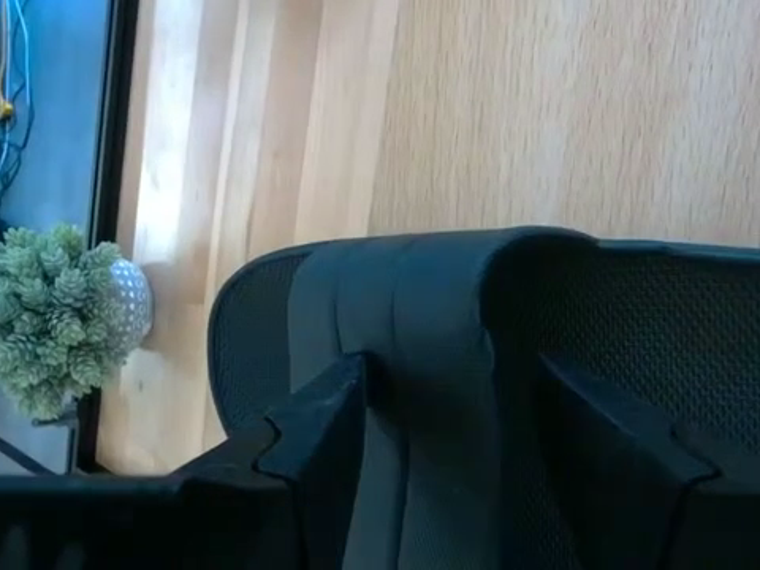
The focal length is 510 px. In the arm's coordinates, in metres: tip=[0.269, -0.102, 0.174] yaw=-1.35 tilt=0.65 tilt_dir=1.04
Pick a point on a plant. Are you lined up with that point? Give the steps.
Plant: pixel (32, 314)
Where the gripper would land, going straight down: (583, 349)
Offset right in the picture ≈ -0.377 m
Offset up in the picture ≈ 0.023 m
Picture right, in the arm's axes = (cos(yaw), sin(yaw)) = (cos(-1.35), sin(-1.35)) = (0.219, -0.976)
Picture up, in the arm's axes = (-sin(yaw), cos(yaw)) = (0.976, 0.219)
Move = offset right × picture right + offset up × picture up = -0.377 × (0.219, -0.976) + 0.023 × (0.976, 0.219) = (-0.060, 0.373) m
Target = tip + move = (0.269, -0.102) + (-0.060, 0.373) = (0.209, 0.271) m
Length of the move = √((-0.060)² + 0.373²) = 0.378 m
Lined up (within 0.02 m)? 0.378 ≥ 0.02, so no
